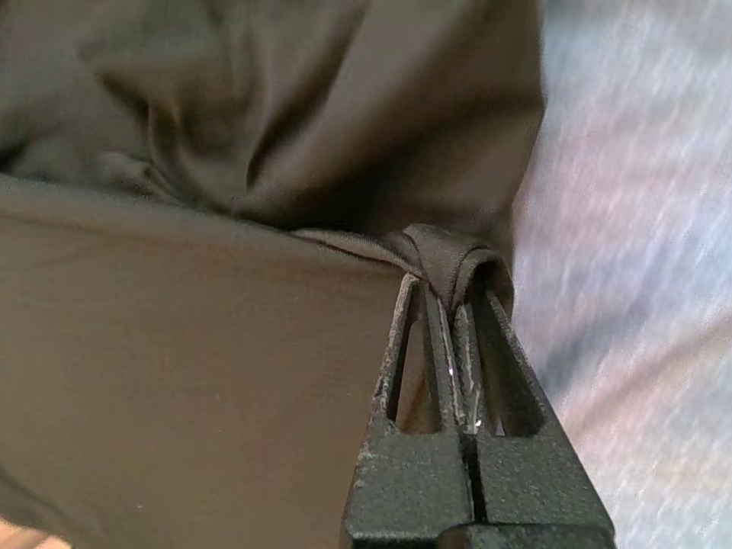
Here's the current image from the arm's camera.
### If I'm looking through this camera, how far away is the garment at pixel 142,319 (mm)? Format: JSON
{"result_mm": 215}

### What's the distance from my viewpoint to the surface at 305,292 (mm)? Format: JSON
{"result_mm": 176}

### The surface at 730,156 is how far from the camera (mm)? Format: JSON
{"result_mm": 121}

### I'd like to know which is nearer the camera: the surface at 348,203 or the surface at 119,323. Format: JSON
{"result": "surface at 348,203"}

